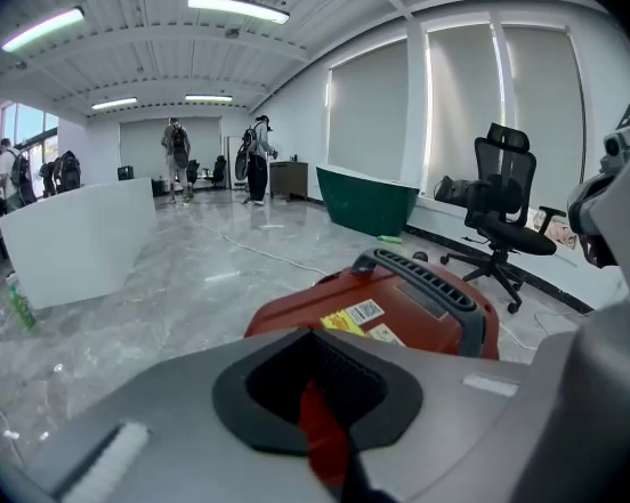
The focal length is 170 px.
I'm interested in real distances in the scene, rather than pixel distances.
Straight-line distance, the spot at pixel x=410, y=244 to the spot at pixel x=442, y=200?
0.59m
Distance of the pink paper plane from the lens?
Not in this picture
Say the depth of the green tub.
1.58m
